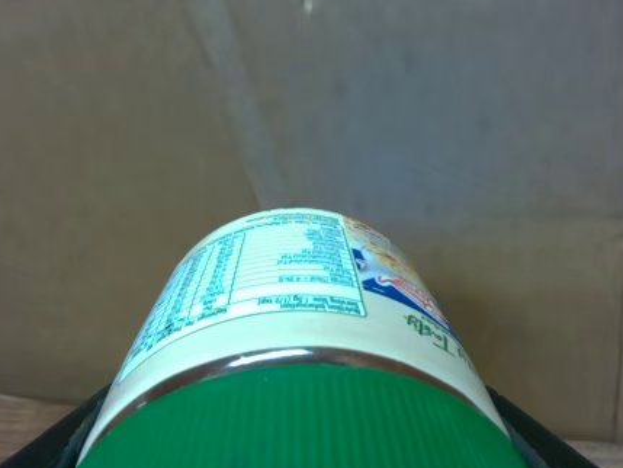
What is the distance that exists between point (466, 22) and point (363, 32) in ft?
0.106

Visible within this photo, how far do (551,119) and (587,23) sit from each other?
0.030 meters

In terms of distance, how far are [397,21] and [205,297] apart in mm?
115

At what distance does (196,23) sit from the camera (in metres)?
0.169

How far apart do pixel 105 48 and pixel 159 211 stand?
7.5cm

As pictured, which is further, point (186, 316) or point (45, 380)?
point (45, 380)

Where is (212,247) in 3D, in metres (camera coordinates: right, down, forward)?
(-0.021, 0.003, 0.100)

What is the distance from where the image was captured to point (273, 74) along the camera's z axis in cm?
17.2

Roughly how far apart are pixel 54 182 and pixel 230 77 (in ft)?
0.383

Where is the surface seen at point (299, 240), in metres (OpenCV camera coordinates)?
(-0.002, 0.001, 0.094)

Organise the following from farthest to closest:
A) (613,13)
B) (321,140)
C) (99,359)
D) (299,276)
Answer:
1. (99,359)
2. (321,140)
3. (613,13)
4. (299,276)

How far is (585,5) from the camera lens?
13.6cm

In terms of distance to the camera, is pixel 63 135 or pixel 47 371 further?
pixel 47 371

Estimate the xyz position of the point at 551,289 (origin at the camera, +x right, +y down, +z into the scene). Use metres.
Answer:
(0.098, 0.023, 0.192)

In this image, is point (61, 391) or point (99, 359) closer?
point (99, 359)

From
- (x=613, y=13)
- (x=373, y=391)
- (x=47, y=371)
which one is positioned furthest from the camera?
(x=47, y=371)

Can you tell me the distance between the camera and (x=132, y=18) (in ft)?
0.569

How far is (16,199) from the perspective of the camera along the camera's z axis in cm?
24.8

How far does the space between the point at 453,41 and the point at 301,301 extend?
0.114m

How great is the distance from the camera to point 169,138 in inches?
7.87

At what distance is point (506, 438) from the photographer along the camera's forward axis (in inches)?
2.61

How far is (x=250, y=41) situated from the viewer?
16.7 centimetres

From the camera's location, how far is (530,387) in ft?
0.740
